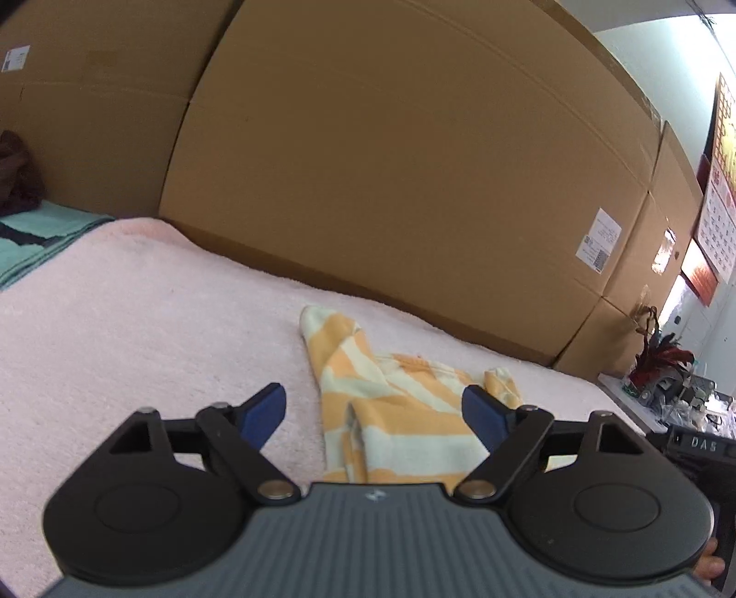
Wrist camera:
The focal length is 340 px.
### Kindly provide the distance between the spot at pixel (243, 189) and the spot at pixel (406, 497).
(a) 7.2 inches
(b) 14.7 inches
(b)

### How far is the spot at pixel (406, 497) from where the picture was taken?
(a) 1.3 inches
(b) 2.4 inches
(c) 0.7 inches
(b)

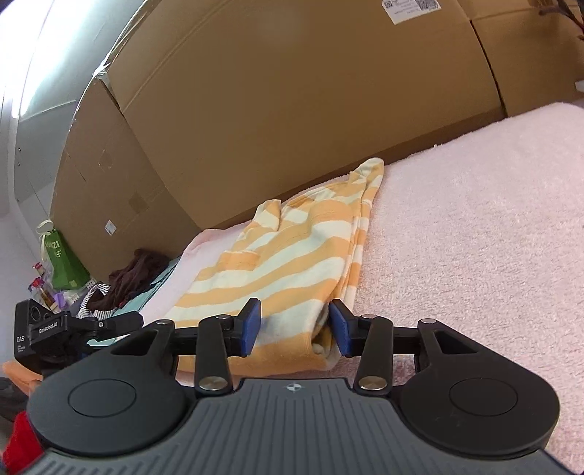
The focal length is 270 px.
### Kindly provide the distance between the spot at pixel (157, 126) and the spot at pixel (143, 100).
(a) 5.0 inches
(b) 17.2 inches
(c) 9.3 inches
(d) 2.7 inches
(d)

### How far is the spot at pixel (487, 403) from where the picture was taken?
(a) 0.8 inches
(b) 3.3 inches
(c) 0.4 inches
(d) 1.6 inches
(d)

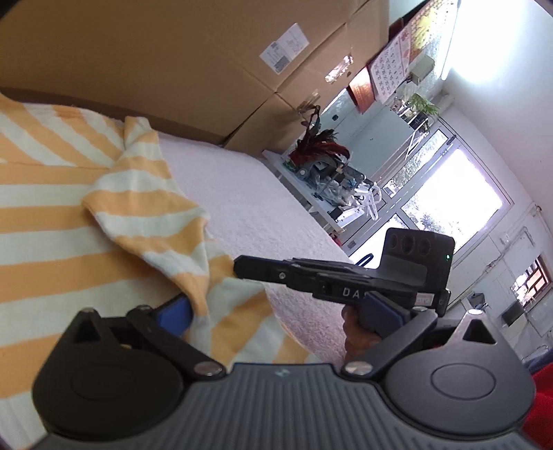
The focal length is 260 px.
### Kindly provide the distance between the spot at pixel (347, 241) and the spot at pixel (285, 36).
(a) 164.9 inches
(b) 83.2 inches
(b)

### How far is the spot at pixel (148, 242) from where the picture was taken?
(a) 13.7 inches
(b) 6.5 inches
(b)

